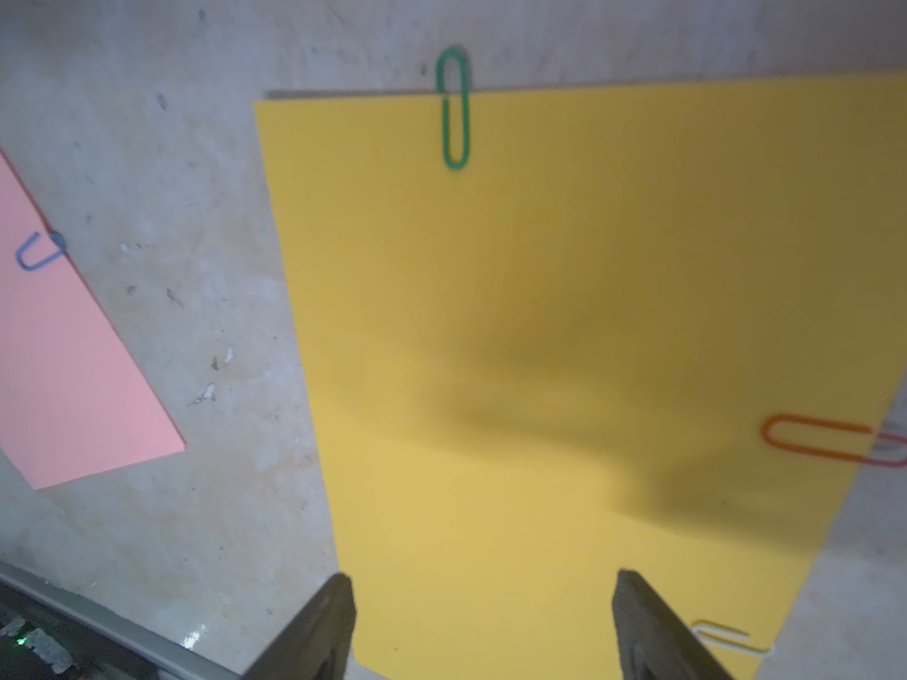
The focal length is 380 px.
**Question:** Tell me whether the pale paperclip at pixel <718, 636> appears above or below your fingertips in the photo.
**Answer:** below

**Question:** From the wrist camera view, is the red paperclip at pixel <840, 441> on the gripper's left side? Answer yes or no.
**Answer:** no

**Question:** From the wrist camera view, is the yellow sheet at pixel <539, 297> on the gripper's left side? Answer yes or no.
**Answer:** no

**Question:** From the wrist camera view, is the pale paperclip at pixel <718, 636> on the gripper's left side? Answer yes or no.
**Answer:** no

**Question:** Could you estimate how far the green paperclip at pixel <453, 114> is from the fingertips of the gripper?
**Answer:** 10.2 centimetres

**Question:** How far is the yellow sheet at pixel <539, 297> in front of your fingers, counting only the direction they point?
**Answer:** 2.7 centimetres

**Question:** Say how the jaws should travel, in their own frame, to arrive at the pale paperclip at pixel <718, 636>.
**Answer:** right by 6.9 centimetres, down by 3.2 centimetres, forward by 0.7 centimetres

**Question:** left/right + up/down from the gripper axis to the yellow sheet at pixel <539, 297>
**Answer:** right by 1.2 centimetres, up by 5.9 centimetres

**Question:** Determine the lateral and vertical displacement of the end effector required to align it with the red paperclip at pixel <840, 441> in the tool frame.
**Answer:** right by 7.8 centimetres, up by 3.5 centimetres

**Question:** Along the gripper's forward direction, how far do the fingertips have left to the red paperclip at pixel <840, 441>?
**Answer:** 0.7 centimetres

